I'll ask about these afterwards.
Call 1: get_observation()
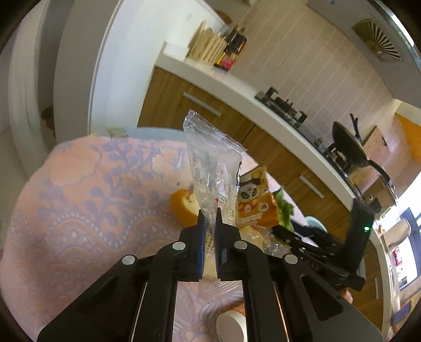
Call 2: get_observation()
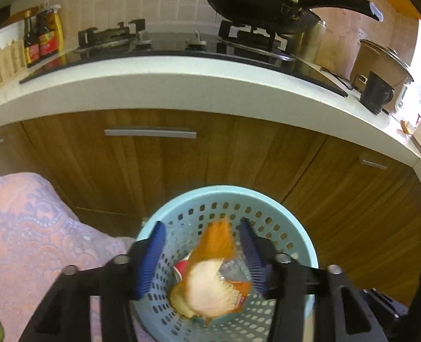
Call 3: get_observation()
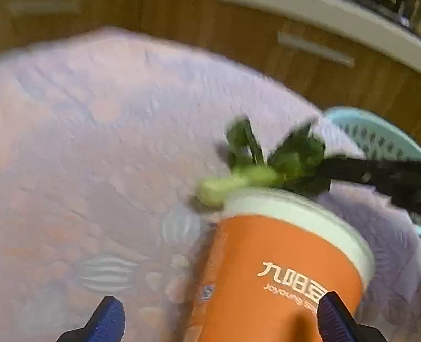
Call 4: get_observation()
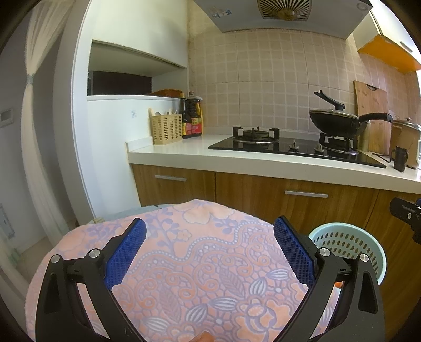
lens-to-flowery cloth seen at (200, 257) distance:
26.0 cm.
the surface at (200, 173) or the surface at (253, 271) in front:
The surface at (253, 271).
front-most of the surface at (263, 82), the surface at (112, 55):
The surface at (112, 55).
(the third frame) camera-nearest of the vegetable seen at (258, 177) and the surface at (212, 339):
The surface at (212, 339).
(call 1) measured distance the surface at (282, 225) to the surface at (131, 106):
57.6 cm.
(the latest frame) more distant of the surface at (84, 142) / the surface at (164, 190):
The surface at (164, 190).
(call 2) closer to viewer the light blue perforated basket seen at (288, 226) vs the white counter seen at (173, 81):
The white counter.
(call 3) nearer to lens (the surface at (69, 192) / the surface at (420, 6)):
The surface at (69, 192).
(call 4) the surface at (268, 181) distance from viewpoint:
46.8 cm.
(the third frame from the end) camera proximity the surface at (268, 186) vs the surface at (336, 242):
The surface at (268, 186).
